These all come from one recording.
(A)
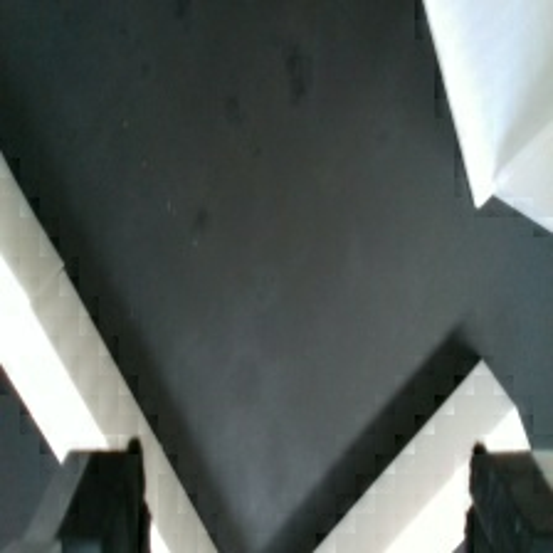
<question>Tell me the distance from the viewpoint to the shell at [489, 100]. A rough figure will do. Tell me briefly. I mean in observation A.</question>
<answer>Approximately 184mm.</answer>
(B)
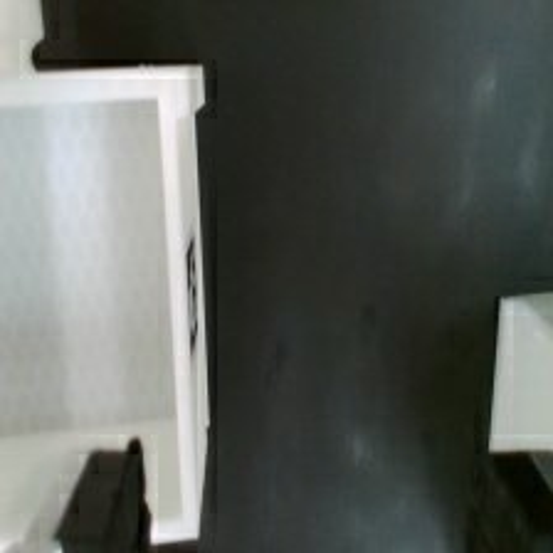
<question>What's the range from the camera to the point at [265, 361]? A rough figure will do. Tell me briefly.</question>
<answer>I'd say 167mm.</answer>
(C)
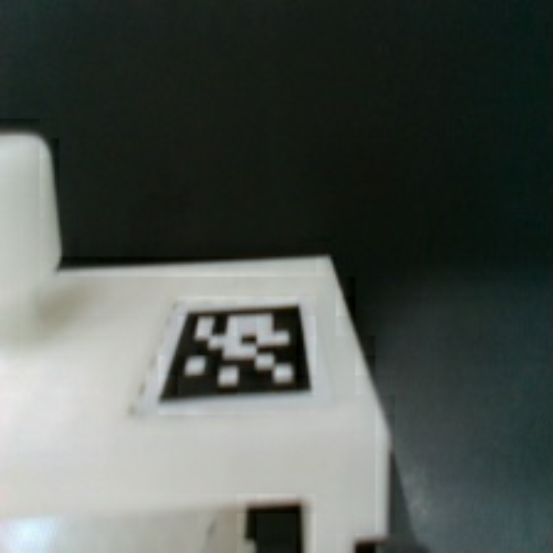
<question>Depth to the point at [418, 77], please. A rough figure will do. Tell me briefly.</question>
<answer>84mm, roughly.</answer>
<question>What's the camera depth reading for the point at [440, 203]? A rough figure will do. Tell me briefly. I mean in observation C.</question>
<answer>Around 88mm.</answer>
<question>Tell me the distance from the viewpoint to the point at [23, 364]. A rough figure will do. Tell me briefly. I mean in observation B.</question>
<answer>155mm.</answer>
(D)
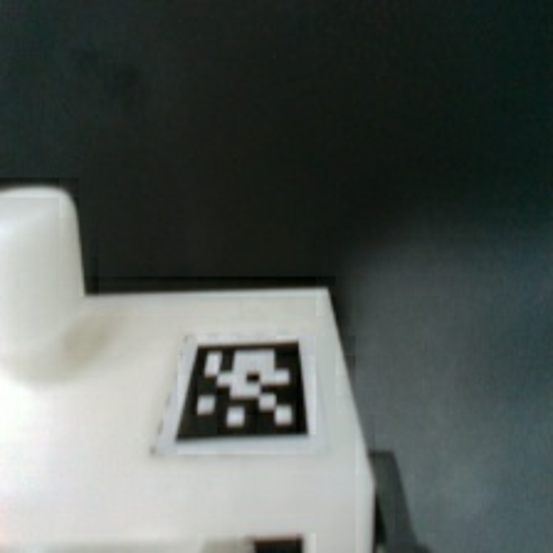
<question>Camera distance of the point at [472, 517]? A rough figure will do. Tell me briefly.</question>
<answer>Close to 106mm.</answer>
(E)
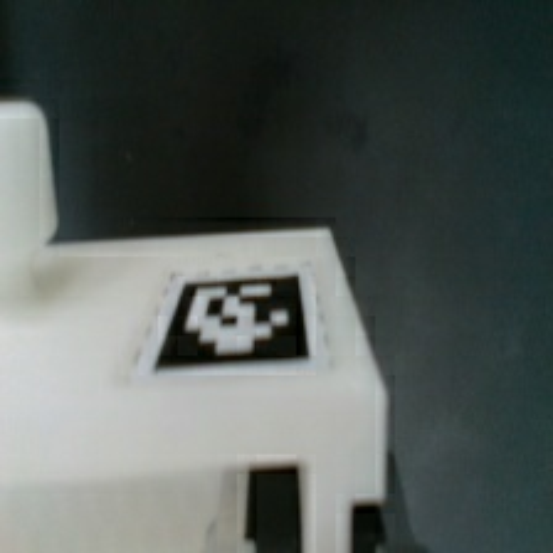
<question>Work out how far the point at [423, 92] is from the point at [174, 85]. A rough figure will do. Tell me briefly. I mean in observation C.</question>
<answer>That's roughly 54mm.</answer>
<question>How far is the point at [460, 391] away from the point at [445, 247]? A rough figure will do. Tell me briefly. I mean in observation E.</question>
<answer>Around 33mm.</answer>
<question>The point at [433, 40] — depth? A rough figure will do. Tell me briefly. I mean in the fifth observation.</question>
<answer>Estimated at 125mm.</answer>
